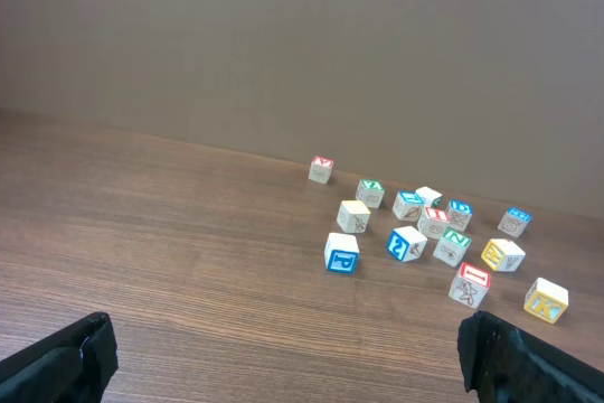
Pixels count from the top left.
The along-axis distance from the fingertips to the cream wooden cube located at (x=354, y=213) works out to 33.0cm.
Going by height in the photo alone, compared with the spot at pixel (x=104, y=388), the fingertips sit higher.
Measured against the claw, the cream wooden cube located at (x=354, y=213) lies right.
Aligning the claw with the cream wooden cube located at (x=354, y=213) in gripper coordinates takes 7.3cm right and 13.9cm down.
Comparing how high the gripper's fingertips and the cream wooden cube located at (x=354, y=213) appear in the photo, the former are lower.
